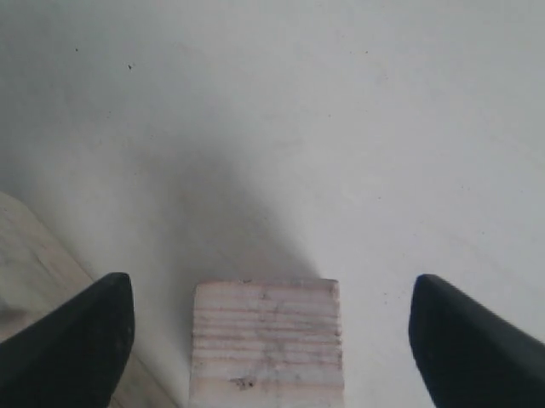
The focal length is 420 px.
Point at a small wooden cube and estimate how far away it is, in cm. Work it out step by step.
Pixel: (267, 350)
Edges: (193, 343), (341, 343)
Size in the image = 341 - 193 = 148 px
Real size ~ 4.8 cm
Distance from the camera = focal length * real size / size in the image = 420 * 4.8 / 148 = 13.6 cm
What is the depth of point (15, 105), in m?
0.232
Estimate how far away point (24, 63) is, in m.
0.240
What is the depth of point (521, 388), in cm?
7.2
